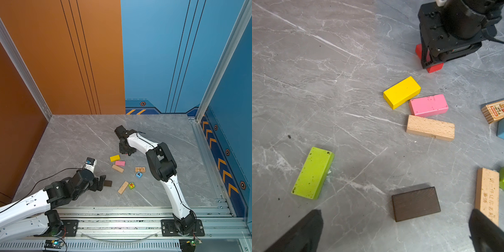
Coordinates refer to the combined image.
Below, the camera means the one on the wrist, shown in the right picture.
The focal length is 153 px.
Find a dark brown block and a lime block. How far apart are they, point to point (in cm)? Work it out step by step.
Dark brown block: pixel (415, 203), depth ≈ 19.8 cm
Lime block: pixel (313, 172), depth ≈ 20.4 cm
Gap in the image plane ≈ 13.9 cm
Depth gap = 20.4 − 19.8 = 0.6 cm
Distance = √(gap in the image plane² + depth gap²) = √(13.9² + 0.6²) = 13.9 cm
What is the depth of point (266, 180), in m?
0.211
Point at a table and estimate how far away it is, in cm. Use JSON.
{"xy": [360, 165], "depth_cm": 22.6}
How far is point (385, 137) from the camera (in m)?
0.246
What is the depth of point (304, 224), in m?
0.078
